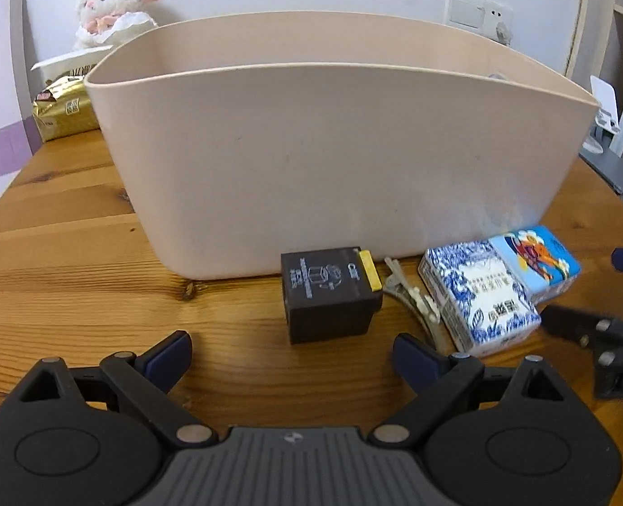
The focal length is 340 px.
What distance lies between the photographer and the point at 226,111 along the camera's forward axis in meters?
0.10

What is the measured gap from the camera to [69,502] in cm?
3.2

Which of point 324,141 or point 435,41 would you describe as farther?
point 435,41

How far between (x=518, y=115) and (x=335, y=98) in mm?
87

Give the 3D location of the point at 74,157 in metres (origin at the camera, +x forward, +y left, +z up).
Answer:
(0.293, 0.259, 0.106)

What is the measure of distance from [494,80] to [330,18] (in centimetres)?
20.7

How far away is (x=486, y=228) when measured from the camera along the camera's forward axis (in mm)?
185

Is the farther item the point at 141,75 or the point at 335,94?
the point at 141,75

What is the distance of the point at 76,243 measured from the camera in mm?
204

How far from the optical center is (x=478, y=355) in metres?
0.15

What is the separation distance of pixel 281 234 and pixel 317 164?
0.04 m

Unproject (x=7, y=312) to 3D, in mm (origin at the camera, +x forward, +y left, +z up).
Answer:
(156, 205, -41)

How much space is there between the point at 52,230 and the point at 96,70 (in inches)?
6.44

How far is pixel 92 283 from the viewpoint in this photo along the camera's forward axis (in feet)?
0.59

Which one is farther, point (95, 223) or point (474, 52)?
point (474, 52)

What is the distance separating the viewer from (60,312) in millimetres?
163

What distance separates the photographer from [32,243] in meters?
0.20

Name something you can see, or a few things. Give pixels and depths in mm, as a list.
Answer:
- gold packet (63, 105): 303 mm
- wooden table (45, 268): 186 mm
- beige plastic basket (338, 151): 122 mm
- blue-and-white tissue pack (478, 294): 157 mm
- white plush lamb (117, 2): 314 mm
- pale hair clip (414, 297): 160 mm
